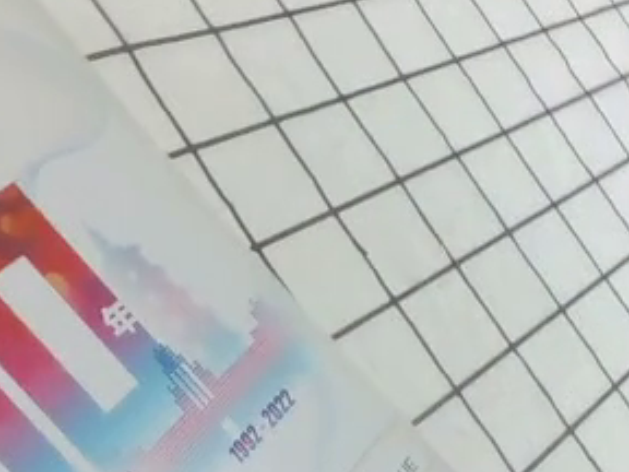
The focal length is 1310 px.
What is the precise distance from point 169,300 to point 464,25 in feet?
1.065

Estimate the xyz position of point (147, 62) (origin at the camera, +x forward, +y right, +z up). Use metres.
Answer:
(0.477, -0.059, 0.061)

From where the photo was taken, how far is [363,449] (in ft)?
1.356

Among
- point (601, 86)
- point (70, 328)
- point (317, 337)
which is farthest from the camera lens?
point (601, 86)

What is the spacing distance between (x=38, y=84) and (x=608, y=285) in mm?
323

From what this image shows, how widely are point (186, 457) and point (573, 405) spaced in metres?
0.234

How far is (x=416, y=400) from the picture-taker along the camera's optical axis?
0.477 meters

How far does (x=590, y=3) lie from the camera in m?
0.803

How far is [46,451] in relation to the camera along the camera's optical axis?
0.336 metres

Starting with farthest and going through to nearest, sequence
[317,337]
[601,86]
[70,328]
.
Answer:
[601,86] > [317,337] > [70,328]

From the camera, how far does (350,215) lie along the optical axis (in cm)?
51.3

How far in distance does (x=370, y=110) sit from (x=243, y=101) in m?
0.079

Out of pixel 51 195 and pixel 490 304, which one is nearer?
pixel 51 195

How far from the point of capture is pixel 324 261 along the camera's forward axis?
0.486 metres

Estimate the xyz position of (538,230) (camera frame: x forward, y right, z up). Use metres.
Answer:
(0.611, 0.104, 0.003)

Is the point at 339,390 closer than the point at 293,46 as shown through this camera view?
Yes

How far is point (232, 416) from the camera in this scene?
385mm

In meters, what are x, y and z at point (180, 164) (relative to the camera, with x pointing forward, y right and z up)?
(0.458, -0.046, 0.024)

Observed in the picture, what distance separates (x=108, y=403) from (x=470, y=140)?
0.298 metres

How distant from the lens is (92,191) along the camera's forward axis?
40.0cm

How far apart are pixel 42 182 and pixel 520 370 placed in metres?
0.232

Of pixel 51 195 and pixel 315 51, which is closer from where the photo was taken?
pixel 51 195

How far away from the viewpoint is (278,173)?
49.6 centimetres
